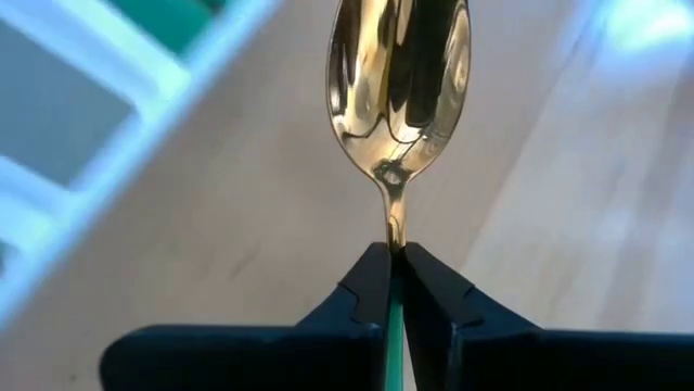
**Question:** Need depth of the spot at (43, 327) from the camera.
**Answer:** 105 mm

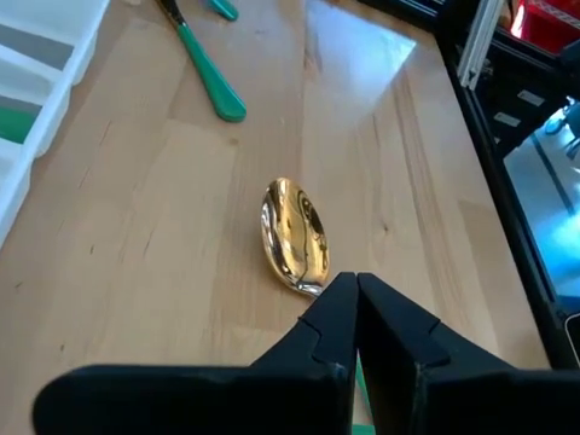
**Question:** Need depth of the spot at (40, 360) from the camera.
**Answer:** 160 mm

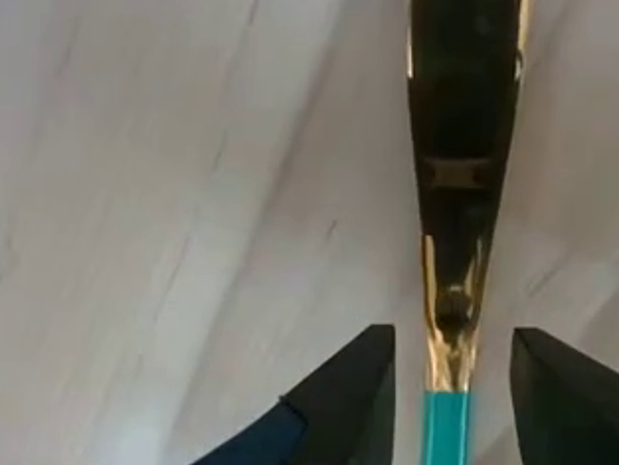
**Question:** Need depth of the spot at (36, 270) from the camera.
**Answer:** 134 mm

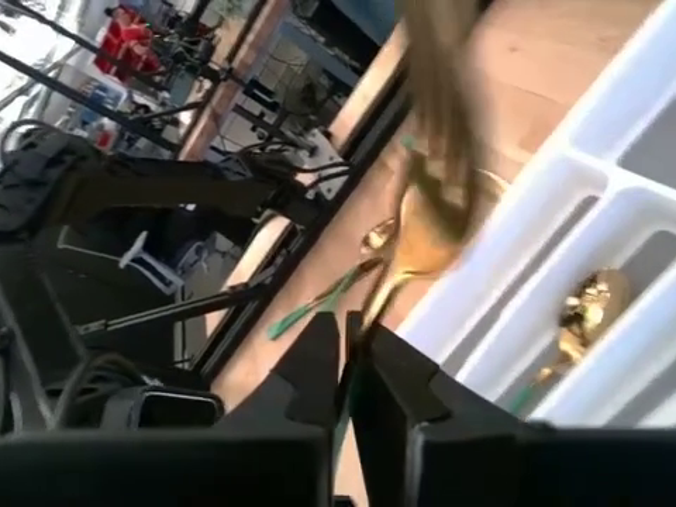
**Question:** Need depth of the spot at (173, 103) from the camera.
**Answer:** 2062 mm

